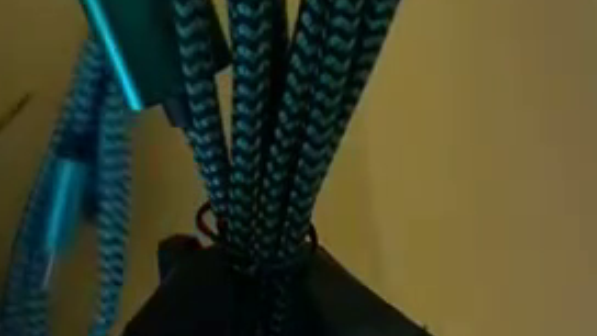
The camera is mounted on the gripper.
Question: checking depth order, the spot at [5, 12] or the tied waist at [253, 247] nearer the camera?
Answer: tied waist at [253, 247]

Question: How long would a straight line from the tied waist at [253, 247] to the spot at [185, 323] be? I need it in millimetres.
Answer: 20

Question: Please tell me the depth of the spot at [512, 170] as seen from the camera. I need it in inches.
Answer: 7.2

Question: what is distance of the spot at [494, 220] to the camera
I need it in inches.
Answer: 7.2

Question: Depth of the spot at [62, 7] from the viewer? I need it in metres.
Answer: 0.134

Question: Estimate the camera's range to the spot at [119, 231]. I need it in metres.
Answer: 0.143

